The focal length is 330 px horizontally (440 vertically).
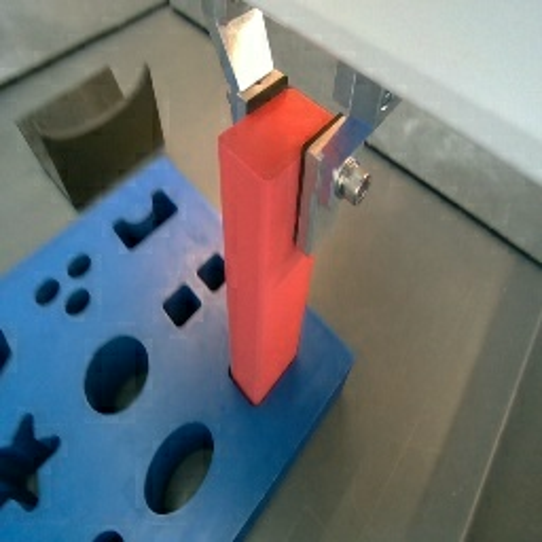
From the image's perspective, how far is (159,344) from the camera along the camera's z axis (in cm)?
23.6

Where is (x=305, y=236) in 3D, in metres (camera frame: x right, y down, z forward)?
(0.017, -0.011, 0.133)

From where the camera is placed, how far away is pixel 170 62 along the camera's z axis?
0.493 meters

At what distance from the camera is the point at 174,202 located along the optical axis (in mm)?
299

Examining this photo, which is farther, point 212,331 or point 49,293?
point 49,293

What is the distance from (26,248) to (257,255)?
31.2cm

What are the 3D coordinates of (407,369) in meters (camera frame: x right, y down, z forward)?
(0.123, 0.062, 0.285)

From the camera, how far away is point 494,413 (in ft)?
0.881

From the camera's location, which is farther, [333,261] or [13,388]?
[333,261]

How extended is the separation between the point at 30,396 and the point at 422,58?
0.258 metres

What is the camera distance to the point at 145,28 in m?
0.539

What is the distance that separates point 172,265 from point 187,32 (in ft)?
1.299

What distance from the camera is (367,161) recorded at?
0.403 meters

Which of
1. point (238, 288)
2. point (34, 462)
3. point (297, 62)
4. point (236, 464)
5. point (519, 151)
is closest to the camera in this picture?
point (519, 151)

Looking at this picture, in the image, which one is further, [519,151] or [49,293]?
[49,293]

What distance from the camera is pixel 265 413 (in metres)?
0.216

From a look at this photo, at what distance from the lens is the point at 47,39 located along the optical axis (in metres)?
0.489

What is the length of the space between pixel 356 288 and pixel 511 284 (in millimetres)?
156

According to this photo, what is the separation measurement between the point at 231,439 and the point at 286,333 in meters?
0.063

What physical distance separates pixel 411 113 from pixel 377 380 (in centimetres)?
24.4

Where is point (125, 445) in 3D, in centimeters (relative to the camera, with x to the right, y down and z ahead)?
(-8.6, 8.1, 20.5)

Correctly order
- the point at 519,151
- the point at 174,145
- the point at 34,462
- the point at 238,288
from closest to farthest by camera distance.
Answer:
the point at 519,151
the point at 238,288
the point at 34,462
the point at 174,145

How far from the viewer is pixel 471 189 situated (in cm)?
36.0
